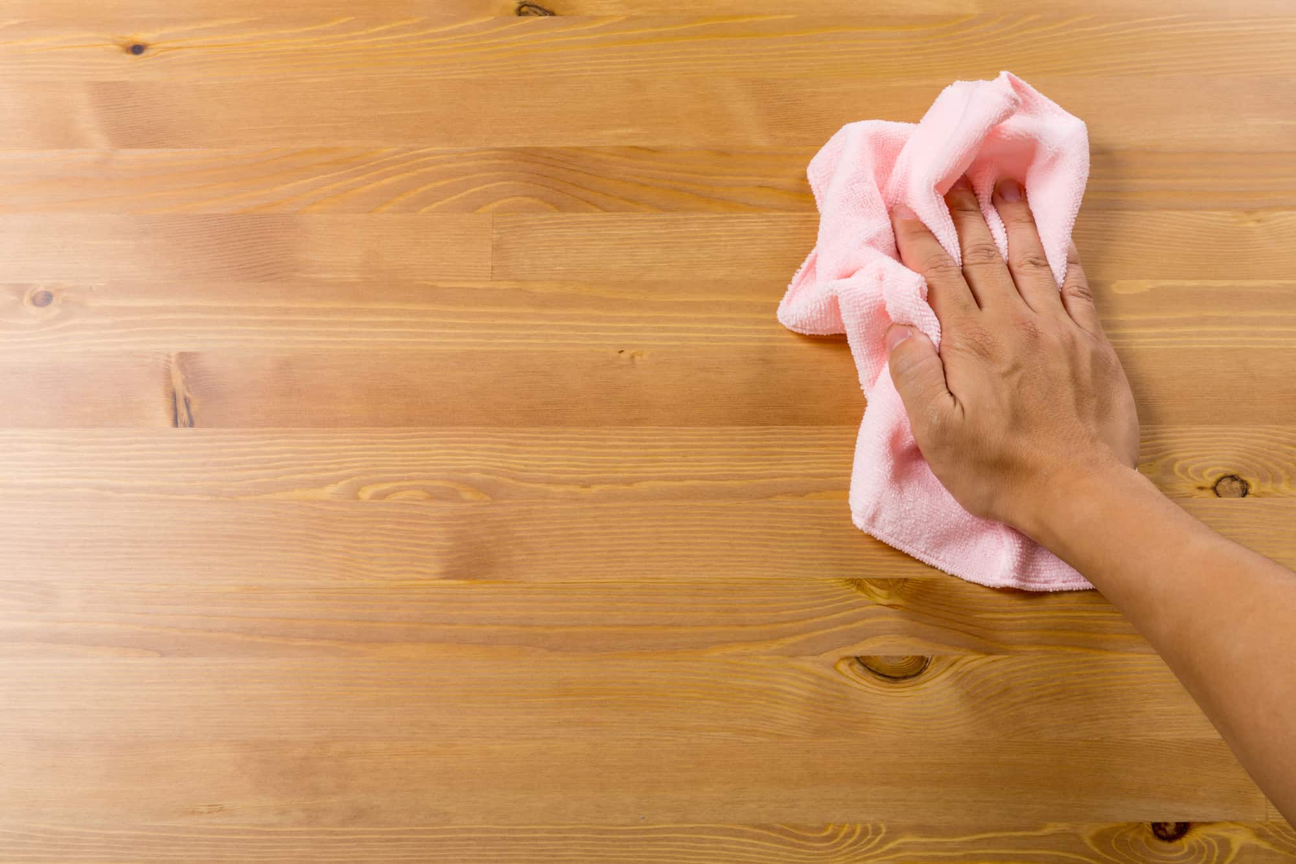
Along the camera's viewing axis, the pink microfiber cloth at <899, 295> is 53.9 centimeters out.
